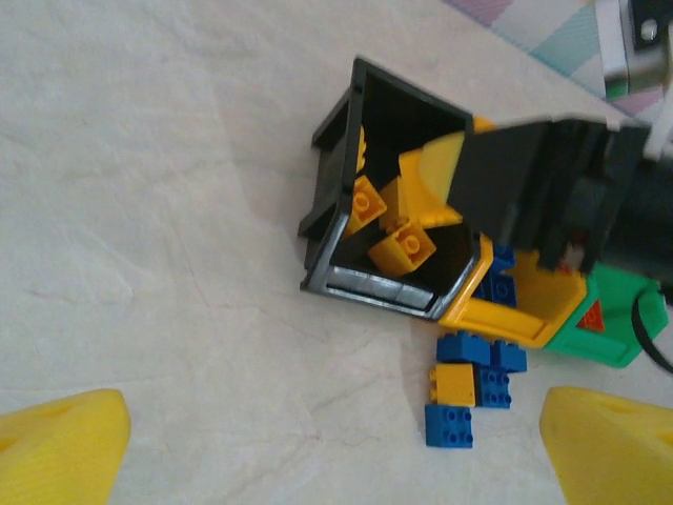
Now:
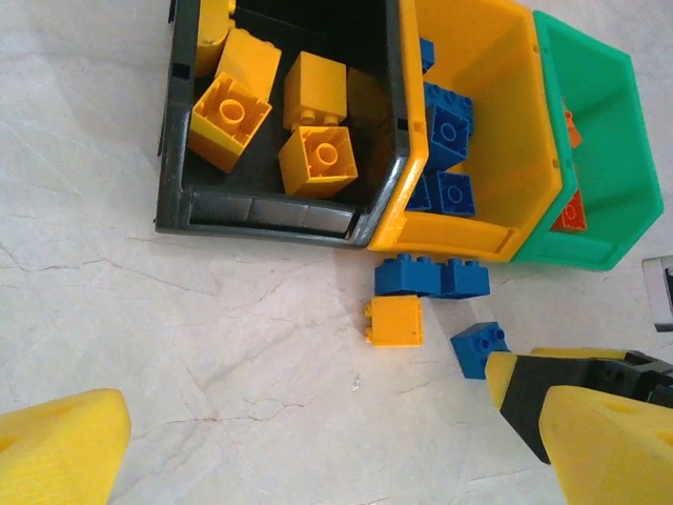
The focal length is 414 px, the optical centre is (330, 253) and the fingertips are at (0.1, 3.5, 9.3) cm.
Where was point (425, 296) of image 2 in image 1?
[478, 368]
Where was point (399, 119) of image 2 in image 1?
[474, 233]
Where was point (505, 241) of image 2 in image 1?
[540, 330]
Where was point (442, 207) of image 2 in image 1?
[492, 298]
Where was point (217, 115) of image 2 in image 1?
[354, 204]
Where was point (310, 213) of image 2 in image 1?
[404, 290]
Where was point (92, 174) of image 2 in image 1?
[254, 244]
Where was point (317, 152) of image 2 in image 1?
[405, 241]
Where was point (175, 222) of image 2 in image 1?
[316, 285]
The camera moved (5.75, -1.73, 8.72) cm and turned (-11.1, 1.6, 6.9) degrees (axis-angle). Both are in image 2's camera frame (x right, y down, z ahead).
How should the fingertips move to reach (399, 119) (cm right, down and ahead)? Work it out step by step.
Match in image 1: (474, 233)
Lens distortion: small
Corrected for the turn = (474, 233) rotated by (11.1, -1.6, -6.9) degrees = (457, 134)
Shift in x = 457 − 399 = 58 px
Pixels from centre = 457 − 330 = 127 px
Depth = (focal length × move right − pixels from centre × move ahead) / shift = (414 × 5.75 − 127 × 8.72) / 58 = (2380.5 − 1107.44) / 58 = 1273.06 / 58 = 21.9 cm
Right of the camera = (x − centre x) × depth / focal length = (399 − 330) × 21.9 / 414 = 3.6 cm
Down from the camera = (y − centre y) × depth / focal length = (119 − 253) × 21.9 / 414 = -7.1 cm
Offset = (right, down, depth) − fingertips = (3.6, -7.1, 21.9) − (0.1, 3.5, 9.3) = (3.5, -10.6, 12.6) cm
Would the fingertips close on that exact spot? no
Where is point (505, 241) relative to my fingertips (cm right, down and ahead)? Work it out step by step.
Match in image 1: (540, 330)
Lens distortion: small, but there's too little parallax to triangulate reliably
Depth by eye ≈ 28.8 cm
Right of the camera = (x − centre x) × depth / focal length = (505 − 330) × 28.8 / 414 = 12.2 cm
Down from the camera = (y − centre y) × depth / focal length = (241 − 253) × 28.8 / 414 = -0.8 cm
Offset = (right, down, depth) − fingertips = (12.2, -0.8, 28.8) − (0.1, 3.5, 9.3) = (12.1, -4.3, 19.5) cm
Would the fingertips close on that exact spot? no
